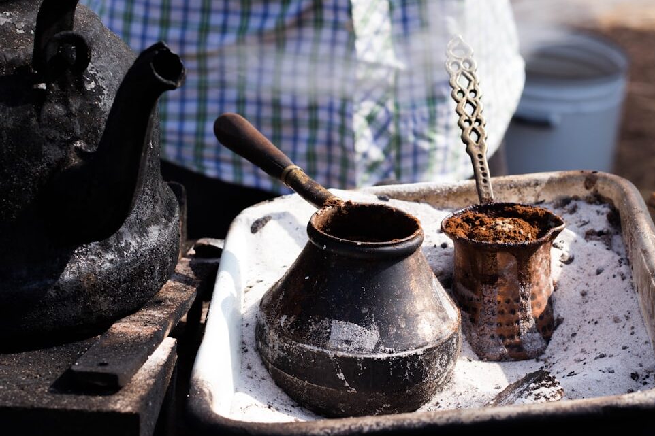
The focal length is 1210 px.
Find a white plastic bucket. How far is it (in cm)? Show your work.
Location: (568, 107)
Endpoints: (539, 171), (599, 39)
Span in pixels = √((599 − 539)² + (171 − 39)²) = 145 px
Actual span ≈ 23.4 cm
Depth = focal length × actual span / span in pixels = 1210 × 23.4 / 145 = 195.3 cm
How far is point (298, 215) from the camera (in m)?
0.969
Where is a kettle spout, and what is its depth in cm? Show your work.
Location: (116, 155)
Endpoints: (68, 241), (168, 48)
Span in pixels = √((168 − 68)² + (241 − 48)²) = 217 px
Actual span ≈ 13.4 cm
Depth = focal length × actual span / span in pixels = 1210 × 13.4 / 217 = 74.7 cm
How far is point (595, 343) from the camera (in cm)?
85.0
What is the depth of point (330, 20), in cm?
121.6
